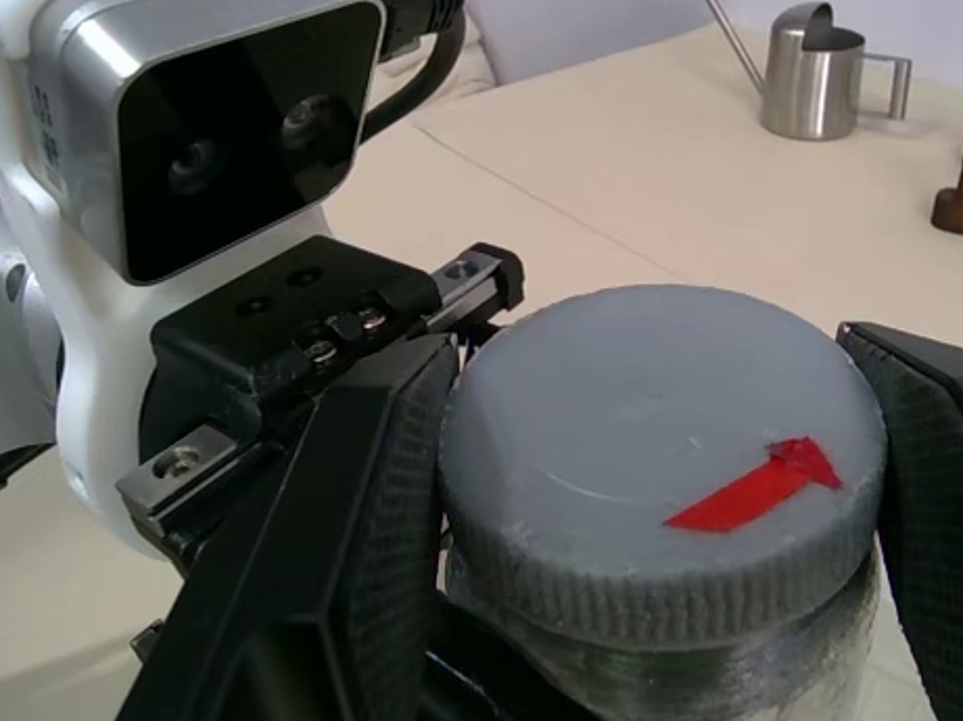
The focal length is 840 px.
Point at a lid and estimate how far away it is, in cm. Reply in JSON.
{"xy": [659, 450], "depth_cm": 8.3}
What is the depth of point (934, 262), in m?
0.461
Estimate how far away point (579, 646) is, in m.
0.079
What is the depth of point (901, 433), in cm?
8.5
